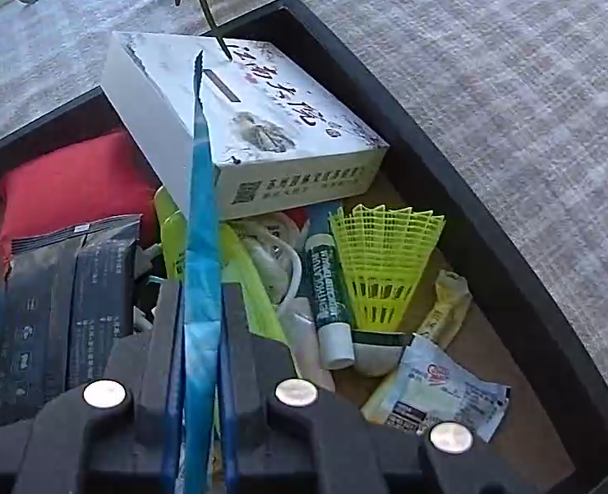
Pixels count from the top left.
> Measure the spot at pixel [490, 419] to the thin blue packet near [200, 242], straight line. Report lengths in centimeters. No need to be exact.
18 cm
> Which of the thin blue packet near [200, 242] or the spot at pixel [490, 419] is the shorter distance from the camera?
the thin blue packet near [200, 242]
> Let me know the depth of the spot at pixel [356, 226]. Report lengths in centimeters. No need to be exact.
25 cm
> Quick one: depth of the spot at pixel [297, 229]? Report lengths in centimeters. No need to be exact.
27 cm
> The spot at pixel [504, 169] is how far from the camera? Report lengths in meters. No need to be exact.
0.29 m
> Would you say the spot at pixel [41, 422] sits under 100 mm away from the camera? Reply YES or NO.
YES
